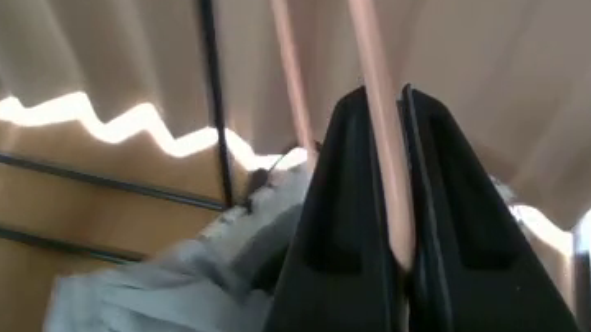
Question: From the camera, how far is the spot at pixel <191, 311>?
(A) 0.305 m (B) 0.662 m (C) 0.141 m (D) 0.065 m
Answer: B

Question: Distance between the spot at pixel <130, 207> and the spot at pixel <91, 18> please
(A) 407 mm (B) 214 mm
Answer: A

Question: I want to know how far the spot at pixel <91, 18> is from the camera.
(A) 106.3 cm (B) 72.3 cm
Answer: A

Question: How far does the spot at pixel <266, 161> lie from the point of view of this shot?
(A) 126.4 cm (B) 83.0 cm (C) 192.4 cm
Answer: A

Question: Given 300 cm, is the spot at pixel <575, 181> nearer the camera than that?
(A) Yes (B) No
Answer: A

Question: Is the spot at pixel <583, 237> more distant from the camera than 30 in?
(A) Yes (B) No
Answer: A

